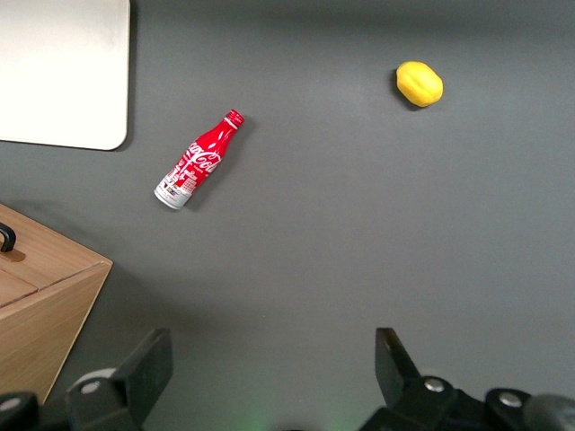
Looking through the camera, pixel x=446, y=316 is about 64 centimeters away.
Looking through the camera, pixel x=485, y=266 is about 62 centimeters away.
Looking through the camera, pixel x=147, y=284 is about 63 centimeters away.
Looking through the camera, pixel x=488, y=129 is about 59 centimeters away.
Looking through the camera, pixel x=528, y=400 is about 9 centimeters away.
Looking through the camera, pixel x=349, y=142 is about 59 centimeters away.
